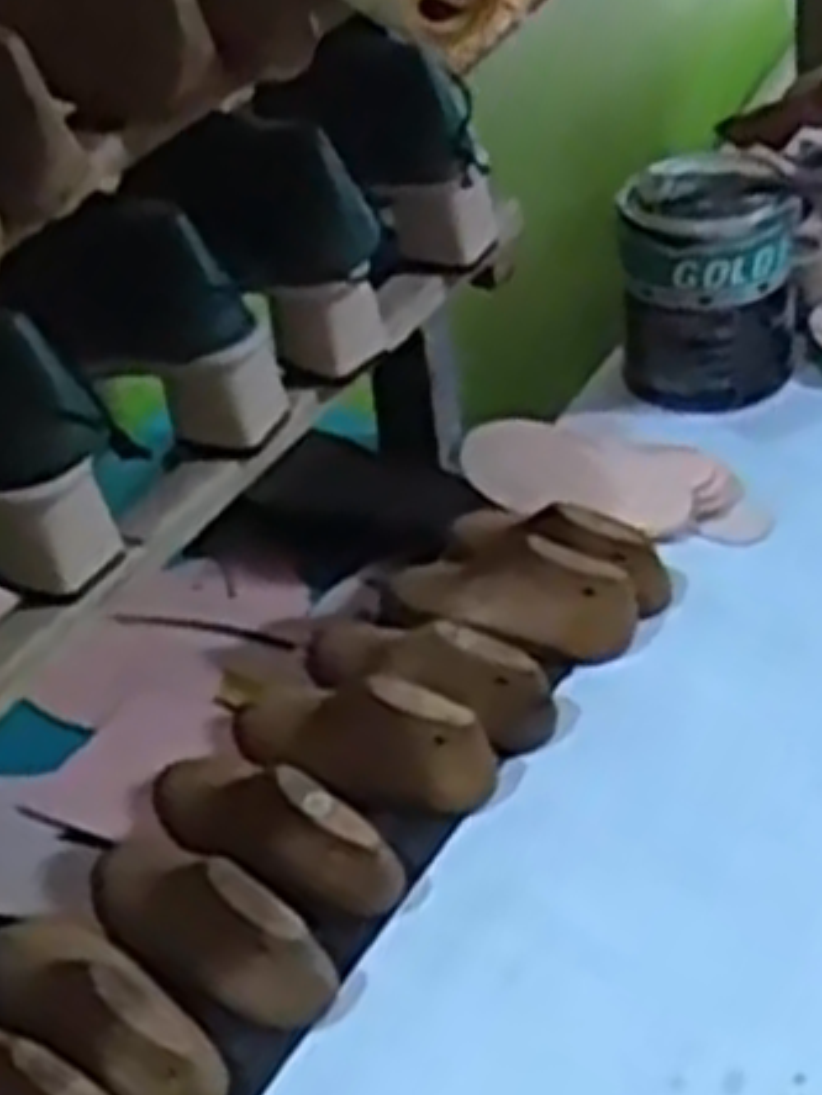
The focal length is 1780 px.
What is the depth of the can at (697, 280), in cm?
109.9
